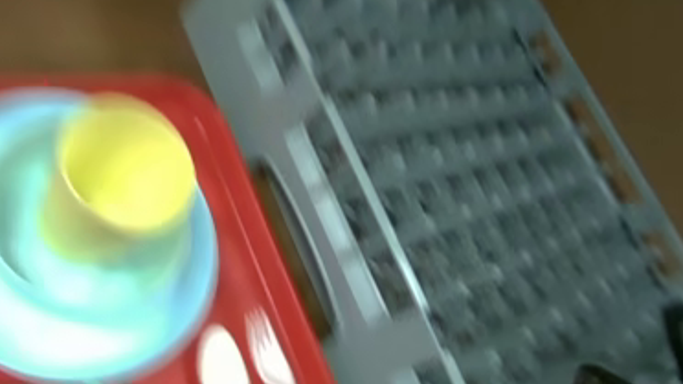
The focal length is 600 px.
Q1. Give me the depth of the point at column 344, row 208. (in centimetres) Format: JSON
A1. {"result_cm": 43.3}

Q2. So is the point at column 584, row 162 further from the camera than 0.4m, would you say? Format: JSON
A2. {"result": true}

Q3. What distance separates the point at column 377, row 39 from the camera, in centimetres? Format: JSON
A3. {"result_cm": 60.9}

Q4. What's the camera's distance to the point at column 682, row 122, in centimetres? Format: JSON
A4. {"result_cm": 74.5}

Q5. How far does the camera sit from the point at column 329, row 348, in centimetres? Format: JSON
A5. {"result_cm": 44.5}

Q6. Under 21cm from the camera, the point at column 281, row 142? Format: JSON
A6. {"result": false}

